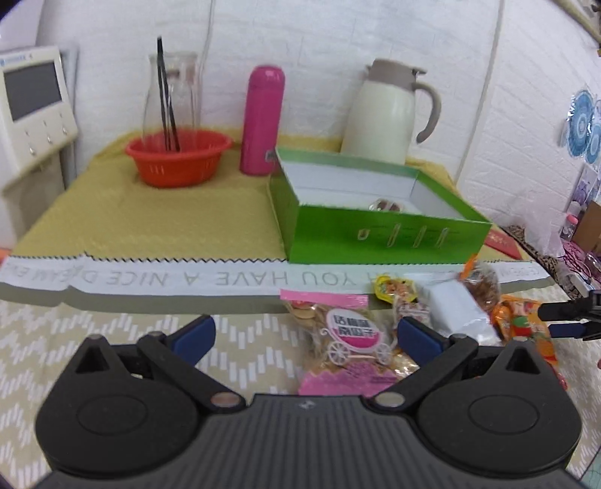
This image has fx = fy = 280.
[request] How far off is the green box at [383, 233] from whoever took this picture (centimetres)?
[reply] 28.7 centimetres
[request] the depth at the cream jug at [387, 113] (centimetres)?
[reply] 43.5 centimetres
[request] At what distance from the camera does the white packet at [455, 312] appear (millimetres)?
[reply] 227 millimetres
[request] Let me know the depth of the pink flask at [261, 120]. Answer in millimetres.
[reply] 426 millimetres
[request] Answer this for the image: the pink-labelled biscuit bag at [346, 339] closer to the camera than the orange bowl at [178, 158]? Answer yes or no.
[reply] Yes
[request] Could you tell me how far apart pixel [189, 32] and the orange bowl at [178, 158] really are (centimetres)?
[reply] 28.1 centimetres
